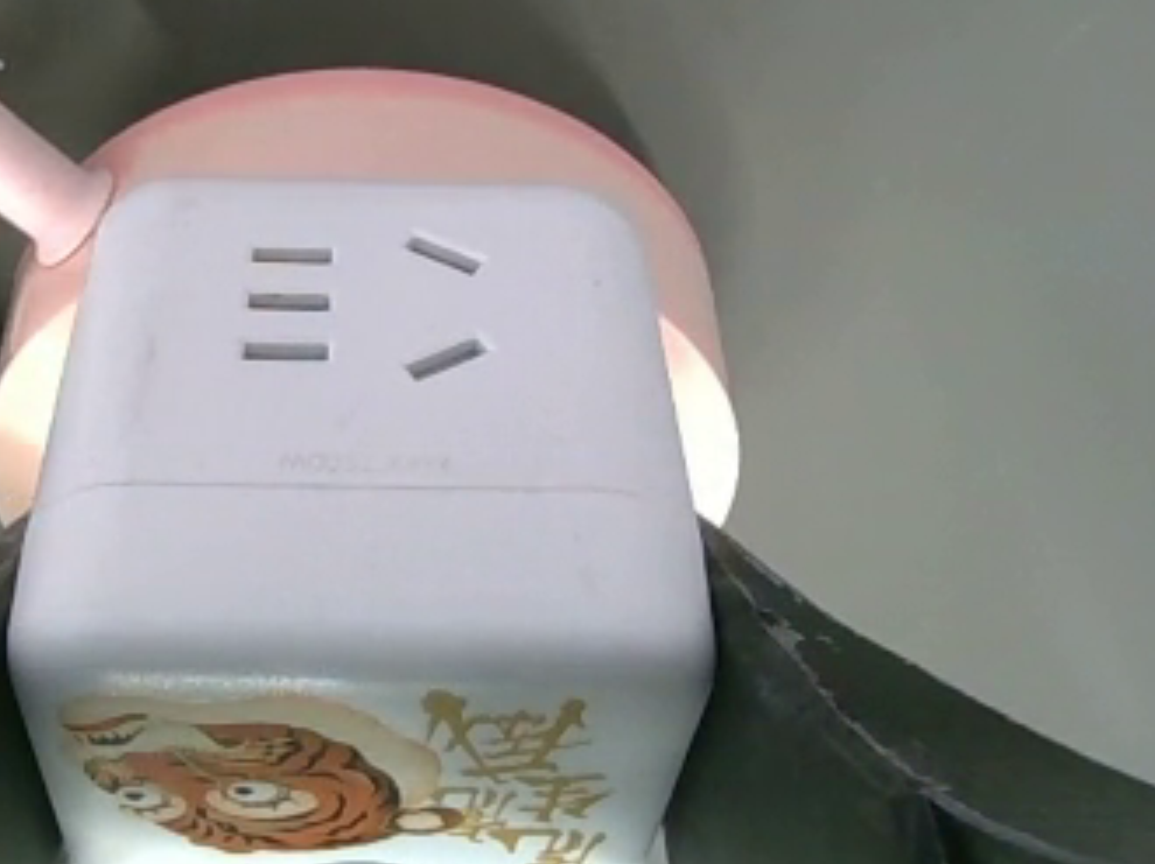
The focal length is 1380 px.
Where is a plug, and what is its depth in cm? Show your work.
Location: (362, 613)
Opposite edges: (23, 557), (702, 568)
Size in pixels = sqrt((702 - 23)^2 + (568 - 557)^2) = 679 px
Actual size: about 5.2 cm
Distance from the camera = focal length * actual size / size in pixels = 1380 * 5.2 / 679 = 10.6 cm
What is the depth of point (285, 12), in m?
0.19
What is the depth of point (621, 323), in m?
0.12
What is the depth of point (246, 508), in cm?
10.6
